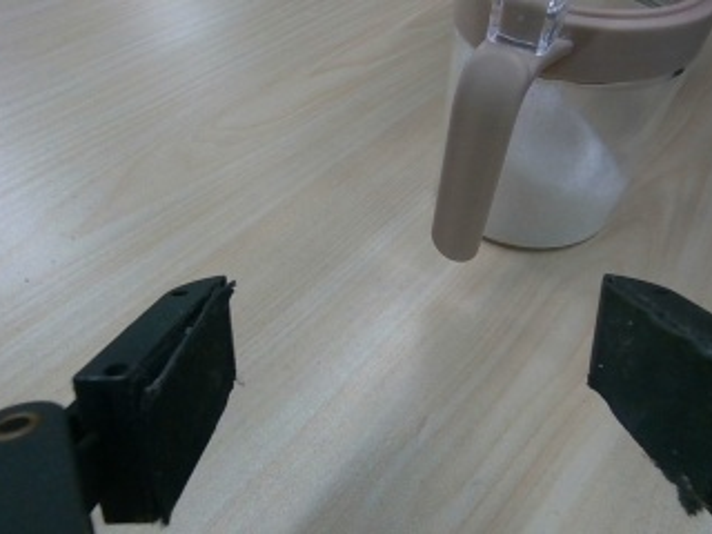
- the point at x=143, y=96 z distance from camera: 277 mm
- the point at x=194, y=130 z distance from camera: 256 mm
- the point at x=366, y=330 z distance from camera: 177 mm
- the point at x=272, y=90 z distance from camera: 280 mm
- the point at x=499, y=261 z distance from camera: 195 mm
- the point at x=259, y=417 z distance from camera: 157 mm
